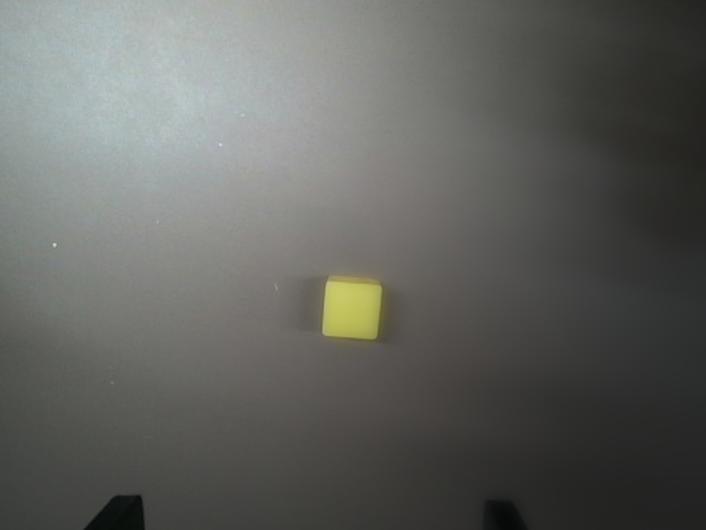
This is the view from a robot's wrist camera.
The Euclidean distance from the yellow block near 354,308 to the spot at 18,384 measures 36.3 centimetres.
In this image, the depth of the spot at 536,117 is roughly 54.2 centimetres.
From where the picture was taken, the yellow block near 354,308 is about 51.6 centimetres away.
